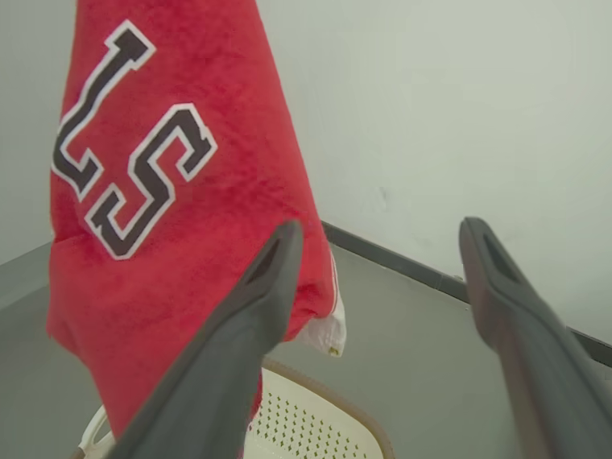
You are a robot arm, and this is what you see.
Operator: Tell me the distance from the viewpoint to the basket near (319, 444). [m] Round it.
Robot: 0.53 metres.
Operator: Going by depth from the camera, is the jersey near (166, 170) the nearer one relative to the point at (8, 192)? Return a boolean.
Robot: True
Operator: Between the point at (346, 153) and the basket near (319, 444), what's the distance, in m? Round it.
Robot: 0.55 metres.
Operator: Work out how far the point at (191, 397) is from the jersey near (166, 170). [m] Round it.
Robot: 0.11 metres.
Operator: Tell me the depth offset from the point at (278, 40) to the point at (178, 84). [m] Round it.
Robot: -0.67 metres.
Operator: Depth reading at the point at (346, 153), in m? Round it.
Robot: 0.84 metres.
